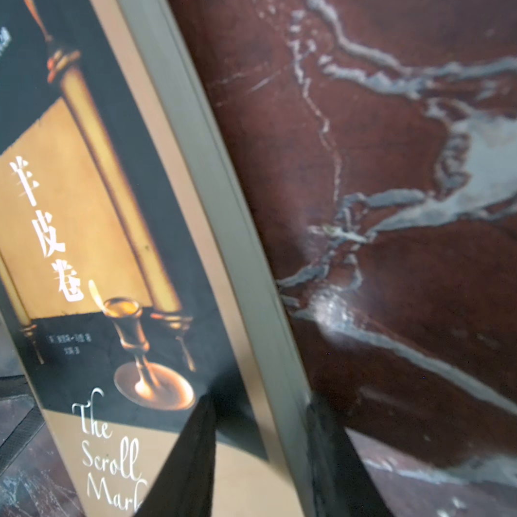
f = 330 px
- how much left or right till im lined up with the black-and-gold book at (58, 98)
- Left: 5.4 cm.
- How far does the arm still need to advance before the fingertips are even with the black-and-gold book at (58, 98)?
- 2.9 cm.
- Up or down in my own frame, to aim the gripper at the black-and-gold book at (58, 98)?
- Up.
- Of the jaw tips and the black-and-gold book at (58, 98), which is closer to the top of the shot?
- The black-and-gold book at (58, 98).
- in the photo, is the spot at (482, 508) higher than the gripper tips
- No.
